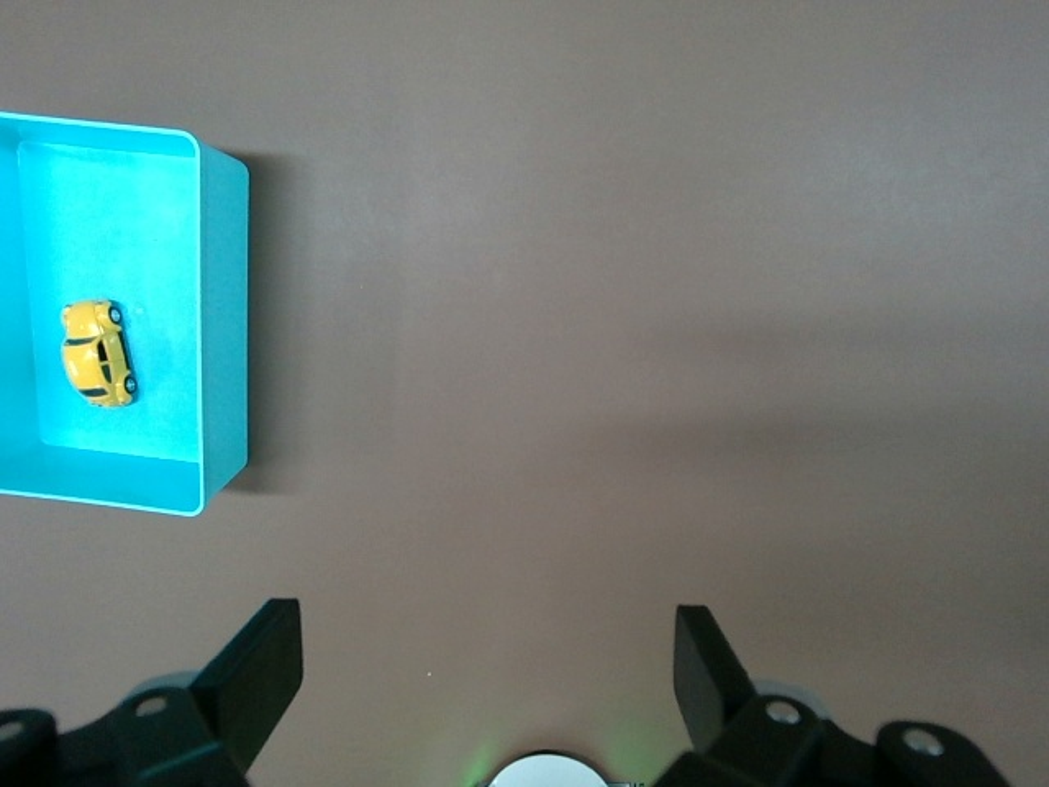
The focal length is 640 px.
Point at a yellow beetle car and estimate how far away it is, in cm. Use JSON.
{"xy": [92, 348], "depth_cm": 59.7}
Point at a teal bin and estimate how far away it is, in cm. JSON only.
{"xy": [122, 213], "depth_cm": 60.5}
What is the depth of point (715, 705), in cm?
11.8
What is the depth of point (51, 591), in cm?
69.5
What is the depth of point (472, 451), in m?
0.636
